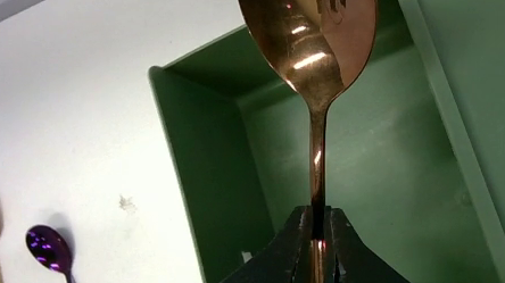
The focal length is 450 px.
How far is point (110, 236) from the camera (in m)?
0.437
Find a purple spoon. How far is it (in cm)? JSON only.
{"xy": [47, 244], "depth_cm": 43.7}
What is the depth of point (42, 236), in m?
0.436
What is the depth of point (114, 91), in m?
0.459
